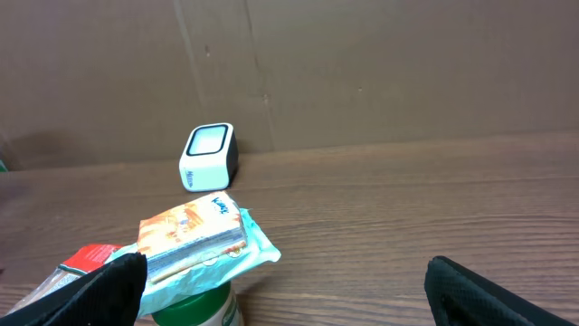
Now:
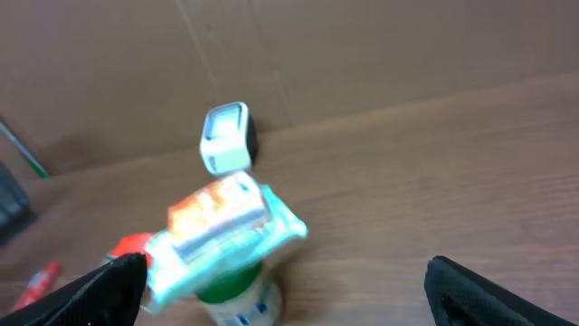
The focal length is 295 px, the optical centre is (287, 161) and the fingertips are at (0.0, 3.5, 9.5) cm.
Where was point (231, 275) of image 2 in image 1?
[195, 298]
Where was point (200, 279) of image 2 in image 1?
[162, 299]
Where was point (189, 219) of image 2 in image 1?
[160, 234]
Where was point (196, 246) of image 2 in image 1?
[164, 263]
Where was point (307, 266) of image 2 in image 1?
[273, 297]
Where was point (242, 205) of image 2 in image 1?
[219, 225]
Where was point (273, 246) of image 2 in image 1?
[244, 271]
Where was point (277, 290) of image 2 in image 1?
[240, 318]
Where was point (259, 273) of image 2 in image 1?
[225, 299]
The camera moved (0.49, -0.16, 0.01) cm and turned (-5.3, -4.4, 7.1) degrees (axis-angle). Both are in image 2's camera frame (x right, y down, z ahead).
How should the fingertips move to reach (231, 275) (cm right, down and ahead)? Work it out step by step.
Match in image 1: (195, 298)
Lens distortion: small
Without the rotation = (195, 298) rotated by (5.3, 4.4, -7.1) degrees = (237, 272)
Parallax in x = 237 - 231 = 6 px, too small to triangulate
Depth: about 22.6 cm
Right of the camera = (x - centre x) * depth / focal length = (231 - 287) * 22.6 / 295 = -4.3 cm
Down from the camera = (y - centre y) * depth / focal length = (275 - 161) * 22.6 / 295 = 8.7 cm
Offset = (right, down, depth) - fingertips = (-4.3, 8.7, 22.6) - (0.0, 3.5, 9.5) = (-4.3, 5.2, 13.1) cm
Between the fingers? no
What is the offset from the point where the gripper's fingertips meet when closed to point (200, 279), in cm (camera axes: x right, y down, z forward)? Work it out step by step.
Match in image 1: (162, 299)
Lens distortion: small
Without the rotation = (162, 299) rotated by (5.3, 4.4, -7.1) degrees = (207, 276)
Parallax in x = 207 - 200 = 7 px, too small to triangulate
Depth: about 21.7 cm
Right of the camera = (x - centre x) * depth / focal length = (200 - 287) * 21.7 / 295 = -6.4 cm
Down from the camera = (y - centre y) * depth / focal length = (279 - 161) * 21.7 / 295 = 8.7 cm
Offset = (right, down, depth) - fingertips = (-6.4, 8.7, 21.7) - (0.0, 3.5, 9.5) = (-6.4, 5.2, 12.2) cm
Between the fingers? no
